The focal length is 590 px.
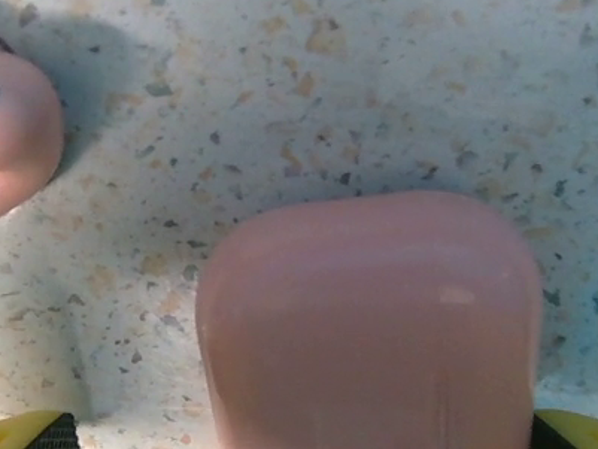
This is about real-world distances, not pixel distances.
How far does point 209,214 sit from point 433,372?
0.122ft

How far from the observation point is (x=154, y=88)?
3.00 inches

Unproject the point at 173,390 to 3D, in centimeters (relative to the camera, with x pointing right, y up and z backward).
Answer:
(-2.1, -2.8, -9.7)

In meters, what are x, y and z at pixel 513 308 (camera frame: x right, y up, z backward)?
(0.026, -0.010, -0.071)

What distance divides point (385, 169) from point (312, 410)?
0.034 metres

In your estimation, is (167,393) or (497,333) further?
(167,393)

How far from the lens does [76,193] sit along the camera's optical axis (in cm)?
8.2

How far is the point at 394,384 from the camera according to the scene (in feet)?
0.242

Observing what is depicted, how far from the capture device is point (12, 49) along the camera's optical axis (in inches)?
2.91

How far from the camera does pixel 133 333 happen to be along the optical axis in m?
0.092

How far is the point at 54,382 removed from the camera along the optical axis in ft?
0.314

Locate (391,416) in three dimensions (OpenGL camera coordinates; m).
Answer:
(0.012, -0.025, -0.076)

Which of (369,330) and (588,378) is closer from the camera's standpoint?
(369,330)

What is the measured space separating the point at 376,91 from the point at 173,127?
2.7cm

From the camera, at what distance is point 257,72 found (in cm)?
7.6

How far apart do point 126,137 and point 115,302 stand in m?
0.026

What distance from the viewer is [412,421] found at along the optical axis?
0.076 metres

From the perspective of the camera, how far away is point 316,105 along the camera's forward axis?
78 mm

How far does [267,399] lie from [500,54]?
0.176 ft
